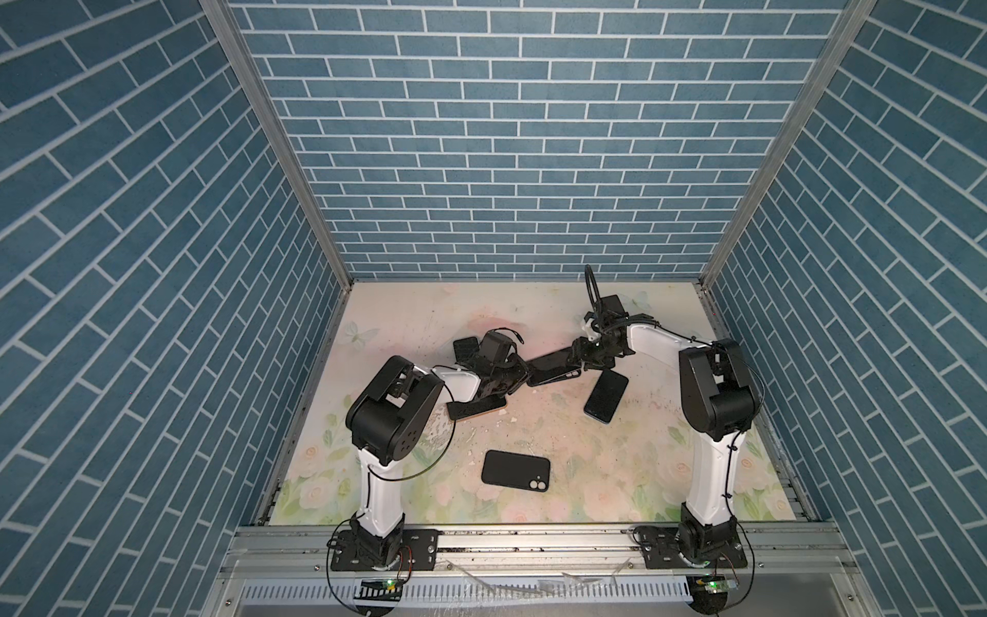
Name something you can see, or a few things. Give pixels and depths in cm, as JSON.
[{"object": "black phone case", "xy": [502, 468], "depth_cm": 85.4}, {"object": "white slotted cable duct", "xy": [249, 592], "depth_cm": 71.2}, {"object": "aluminium front rail", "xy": [242, 551], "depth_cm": 75.7}, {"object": "blue-edged black phone", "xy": [601, 405], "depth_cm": 96.7}]
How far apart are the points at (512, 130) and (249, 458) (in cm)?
93.6
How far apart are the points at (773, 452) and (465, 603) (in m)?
0.769
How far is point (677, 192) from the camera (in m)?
1.029
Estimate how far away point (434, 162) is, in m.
0.955
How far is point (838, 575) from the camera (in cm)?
73.7
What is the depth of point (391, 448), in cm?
50.9
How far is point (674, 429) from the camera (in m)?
0.924
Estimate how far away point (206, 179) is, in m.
0.700
